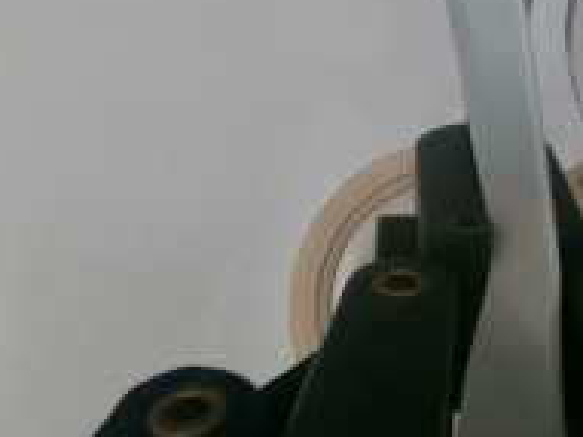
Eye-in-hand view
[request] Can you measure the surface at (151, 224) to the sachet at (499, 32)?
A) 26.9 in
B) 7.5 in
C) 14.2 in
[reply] B
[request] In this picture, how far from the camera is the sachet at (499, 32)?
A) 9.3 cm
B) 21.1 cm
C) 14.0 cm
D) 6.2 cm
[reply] A
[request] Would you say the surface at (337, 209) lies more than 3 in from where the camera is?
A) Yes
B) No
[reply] A
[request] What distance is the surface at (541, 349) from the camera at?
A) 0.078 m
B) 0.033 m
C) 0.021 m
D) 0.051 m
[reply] A
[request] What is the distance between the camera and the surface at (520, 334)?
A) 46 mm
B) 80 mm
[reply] B
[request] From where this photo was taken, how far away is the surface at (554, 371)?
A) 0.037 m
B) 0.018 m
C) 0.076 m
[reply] C
